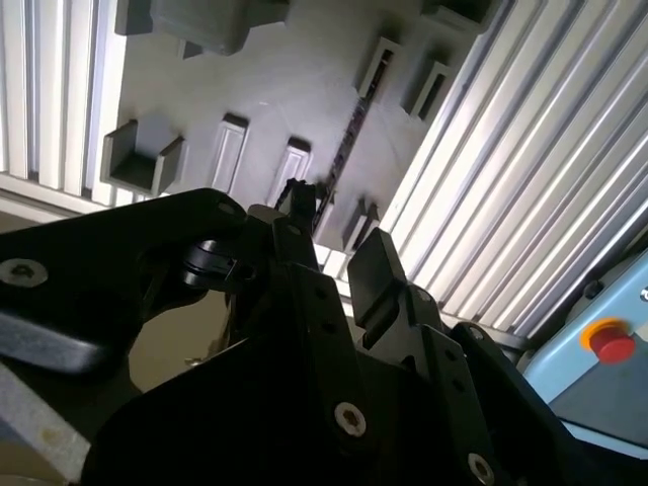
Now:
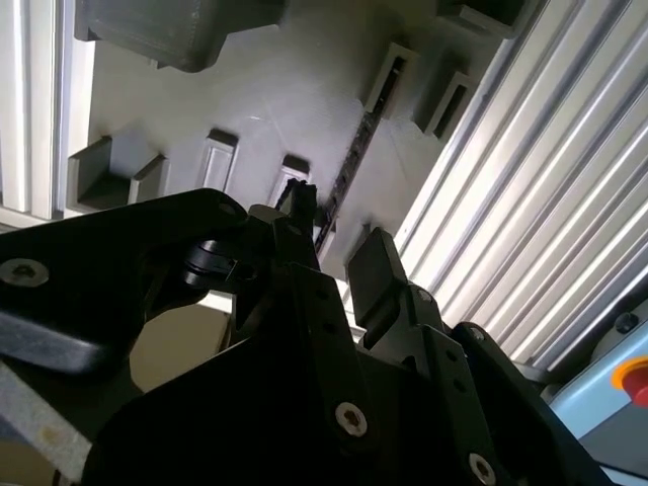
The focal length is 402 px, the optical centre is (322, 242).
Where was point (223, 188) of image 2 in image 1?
[235, 167]
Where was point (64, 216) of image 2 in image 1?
[91, 194]
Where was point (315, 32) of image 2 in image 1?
[316, 29]
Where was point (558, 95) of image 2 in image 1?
[527, 83]
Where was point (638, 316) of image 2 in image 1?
[604, 282]
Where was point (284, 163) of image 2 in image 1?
[288, 144]
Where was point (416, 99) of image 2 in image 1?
[403, 86]
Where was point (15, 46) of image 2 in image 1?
[57, 41]
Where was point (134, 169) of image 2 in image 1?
[156, 150]
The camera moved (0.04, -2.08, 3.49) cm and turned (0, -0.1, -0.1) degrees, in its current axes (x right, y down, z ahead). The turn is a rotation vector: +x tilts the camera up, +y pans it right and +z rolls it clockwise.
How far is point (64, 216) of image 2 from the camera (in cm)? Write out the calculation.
Same point in image 1: (91, 194)
Lens distortion: small
With the camera's turn undone = (91, 194) rotated by (0, 0.1, 0.1) degrees = (92, 194)
Disparity in x = 92 − 64 = 28 px
Pixels from centre = 92 − 322 = -230 px
Depth = (focal length × move right − pixels from centre × move ahead) ÷ disparity = (402 × 0.04 − (-230) × 3.49) ÷ 28 = (16.08 − (-802.7)) ÷ 28 = 818.78 ÷ 28 = 29.2 cm
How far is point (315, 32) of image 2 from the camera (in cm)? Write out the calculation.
Same point in image 1: (316, 29)
Lens distortion: small
With the camera's turn undone = (316, 29) rotated by (0, 0.1, 0.1) degrees = (317, 29)
Disparity in y = 29 − 32 = -3 px, too small to triangulate
Depth ≈ 21.4 cm
